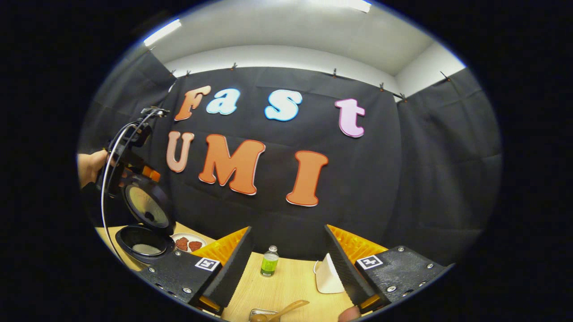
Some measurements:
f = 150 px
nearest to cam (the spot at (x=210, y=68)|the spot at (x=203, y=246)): The spot at (x=203, y=246)
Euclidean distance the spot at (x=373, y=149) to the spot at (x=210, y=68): 148 cm
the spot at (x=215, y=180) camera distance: 71 cm
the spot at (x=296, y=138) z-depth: 73 cm
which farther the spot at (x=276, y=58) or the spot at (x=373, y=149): The spot at (x=276, y=58)
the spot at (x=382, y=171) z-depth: 69 cm
